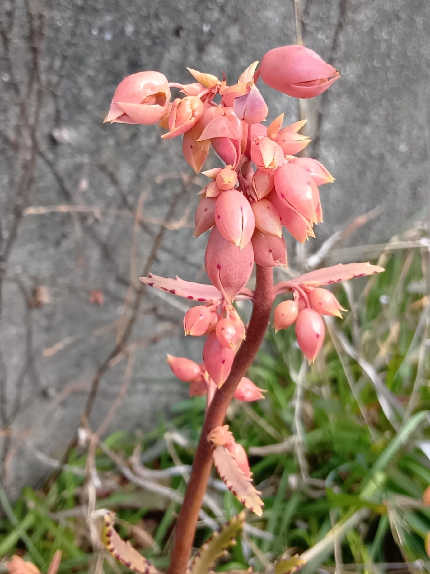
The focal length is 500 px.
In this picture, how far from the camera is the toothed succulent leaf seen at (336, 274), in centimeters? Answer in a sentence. Measured from the camera, the toothed succulent leaf seen at (336, 274) is 15.1 centimeters away.
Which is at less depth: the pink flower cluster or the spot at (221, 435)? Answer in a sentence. For the pink flower cluster versus the spot at (221, 435), closer to the camera is the pink flower cluster.
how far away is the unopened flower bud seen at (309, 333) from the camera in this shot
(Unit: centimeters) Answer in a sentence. Looking through the camera, the unopened flower bud seen at (309, 333) is about 13.9 centimeters away.
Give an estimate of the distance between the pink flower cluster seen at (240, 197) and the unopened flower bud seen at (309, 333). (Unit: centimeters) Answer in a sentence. As the crow flies, the pink flower cluster seen at (240, 197) to the unopened flower bud seen at (309, 333) is 4.4 centimeters.
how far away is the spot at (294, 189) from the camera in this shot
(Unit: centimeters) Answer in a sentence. In camera coordinates, the spot at (294, 189) has a depth of 11.8 centimeters.
